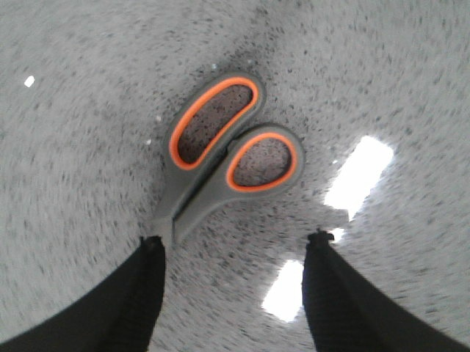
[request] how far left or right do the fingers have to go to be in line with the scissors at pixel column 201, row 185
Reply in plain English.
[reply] It's 1.9cm to the left.
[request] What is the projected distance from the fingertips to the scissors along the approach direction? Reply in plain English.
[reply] Roughly 10.5cm ahead of the tips.
